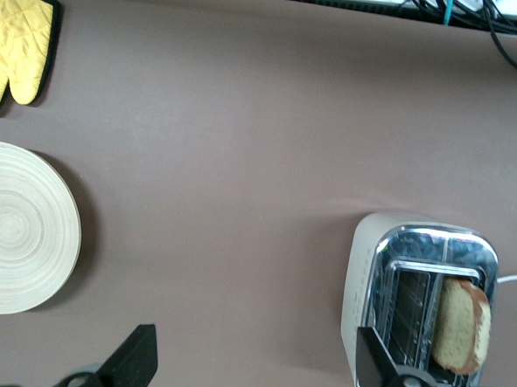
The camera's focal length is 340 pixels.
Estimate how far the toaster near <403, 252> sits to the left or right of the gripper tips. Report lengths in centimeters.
For the toaster near <403, 252>: 15.8 cm to the right.
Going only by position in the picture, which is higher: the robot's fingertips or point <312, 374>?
In the picture, the robot's fingertips appear higher than point <312, 374>.
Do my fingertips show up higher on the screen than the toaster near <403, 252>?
No.
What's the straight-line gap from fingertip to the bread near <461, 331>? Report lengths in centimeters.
About 31.7 cm straight-line.
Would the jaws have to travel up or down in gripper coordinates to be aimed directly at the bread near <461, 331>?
To aim directly at the bread near <461, 331>, the end effector must shift, in its own frame, down.
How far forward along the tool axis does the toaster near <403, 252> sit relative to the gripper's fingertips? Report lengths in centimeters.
Looks like 23.7 cm.
